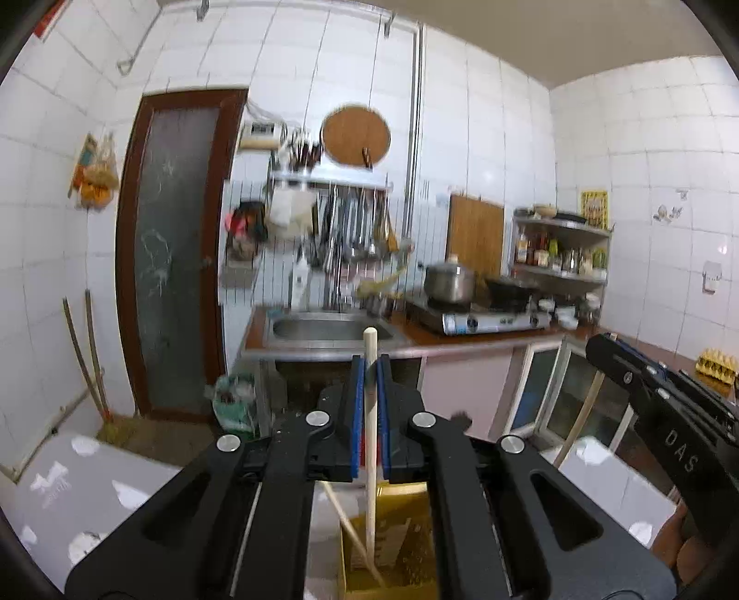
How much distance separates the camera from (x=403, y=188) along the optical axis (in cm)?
144.8

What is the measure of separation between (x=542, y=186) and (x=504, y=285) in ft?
3.64

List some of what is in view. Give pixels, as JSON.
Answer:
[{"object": "chopstick", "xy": [370, 439]}]

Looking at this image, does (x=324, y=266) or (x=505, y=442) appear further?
(x=324, y=266)

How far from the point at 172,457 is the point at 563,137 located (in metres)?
3.40

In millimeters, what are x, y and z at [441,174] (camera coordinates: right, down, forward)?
(413, -688, 1503)

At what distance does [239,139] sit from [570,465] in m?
1.66

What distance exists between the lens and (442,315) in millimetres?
1086

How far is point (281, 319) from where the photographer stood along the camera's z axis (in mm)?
1147

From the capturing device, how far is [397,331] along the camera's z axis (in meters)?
1.13

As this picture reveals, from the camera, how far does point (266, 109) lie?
114.9cm

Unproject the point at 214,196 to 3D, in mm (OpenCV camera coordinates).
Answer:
(-747, -470, 1172)

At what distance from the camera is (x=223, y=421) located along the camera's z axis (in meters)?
0.98

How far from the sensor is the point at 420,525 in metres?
0.19

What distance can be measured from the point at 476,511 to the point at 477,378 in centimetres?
126.1

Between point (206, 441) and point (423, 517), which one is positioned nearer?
point (423, 517)

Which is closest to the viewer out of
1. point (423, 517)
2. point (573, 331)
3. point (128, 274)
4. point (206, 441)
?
point (423, 517)

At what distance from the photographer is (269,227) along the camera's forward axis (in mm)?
1164
